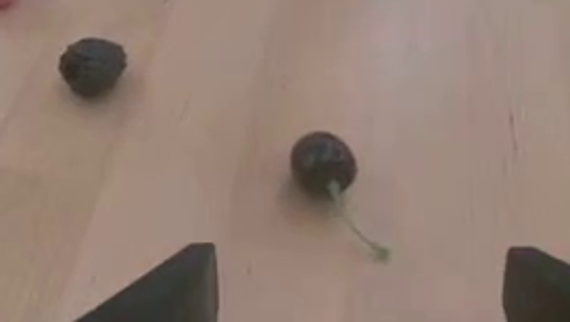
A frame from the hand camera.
### Give the depth of the dark berry at pixel (95, 57) relative to the camera.
10.6 inches

### need width of the dark berry at pixel (95, 57)
1.0 inches

